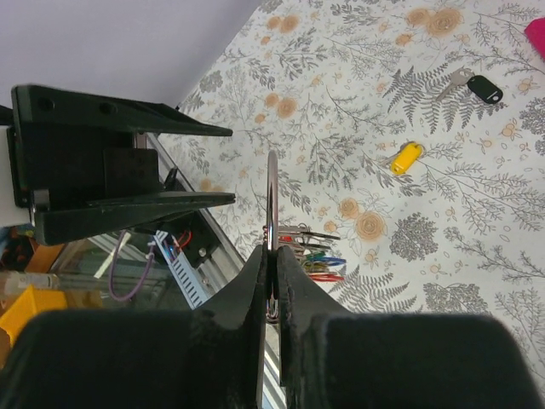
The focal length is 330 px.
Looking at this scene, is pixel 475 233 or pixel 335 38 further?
pixel 335 38

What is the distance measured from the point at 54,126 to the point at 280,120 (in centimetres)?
42.6

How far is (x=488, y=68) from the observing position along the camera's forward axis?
16.83 inches

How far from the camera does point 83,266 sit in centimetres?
89.4

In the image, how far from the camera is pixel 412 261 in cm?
41.9

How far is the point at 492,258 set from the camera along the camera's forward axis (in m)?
0.376

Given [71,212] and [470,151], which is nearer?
[71,212]

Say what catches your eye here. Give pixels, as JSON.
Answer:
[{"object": "ring", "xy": [272, 183]}]

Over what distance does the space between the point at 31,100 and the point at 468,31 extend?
0.516 metres

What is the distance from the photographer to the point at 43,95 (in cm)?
18.8

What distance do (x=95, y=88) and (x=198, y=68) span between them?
0.737 ft

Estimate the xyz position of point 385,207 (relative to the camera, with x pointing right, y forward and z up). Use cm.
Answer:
(14.9, 45.3, 0.1)

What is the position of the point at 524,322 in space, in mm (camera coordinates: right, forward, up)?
(263, 348, -120)

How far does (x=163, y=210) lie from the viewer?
227mm

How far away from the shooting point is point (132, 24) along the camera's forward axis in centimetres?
64.6

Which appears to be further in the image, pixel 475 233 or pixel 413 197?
pixel 413 197

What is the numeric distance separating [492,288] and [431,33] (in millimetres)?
361

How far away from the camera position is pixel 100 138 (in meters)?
0.227
